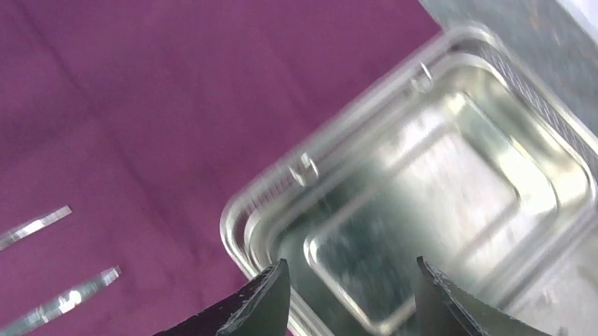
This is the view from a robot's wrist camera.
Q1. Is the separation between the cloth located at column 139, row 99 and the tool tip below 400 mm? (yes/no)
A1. yes

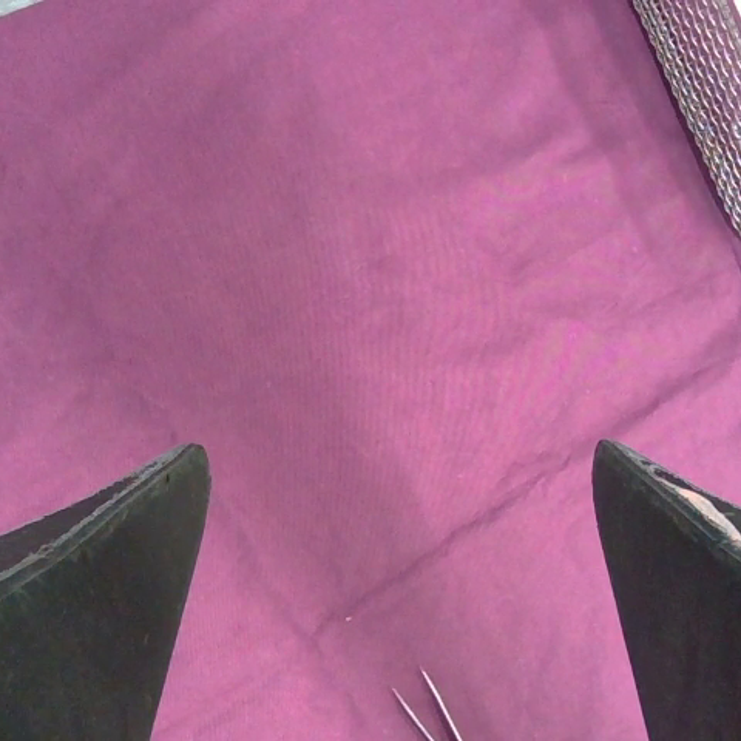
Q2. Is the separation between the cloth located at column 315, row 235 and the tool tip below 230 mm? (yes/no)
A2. yes

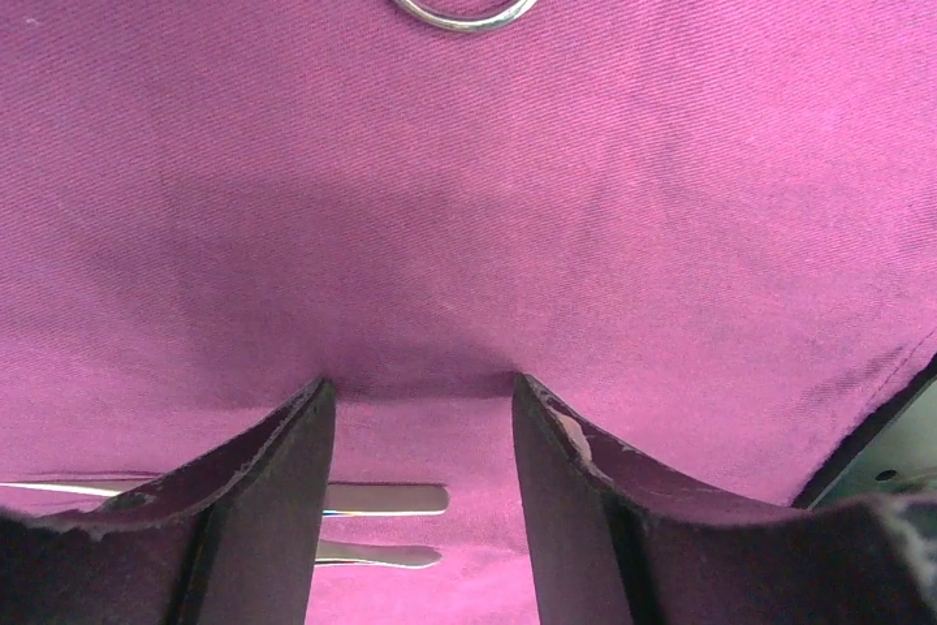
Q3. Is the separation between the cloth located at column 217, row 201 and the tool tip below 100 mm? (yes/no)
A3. yes

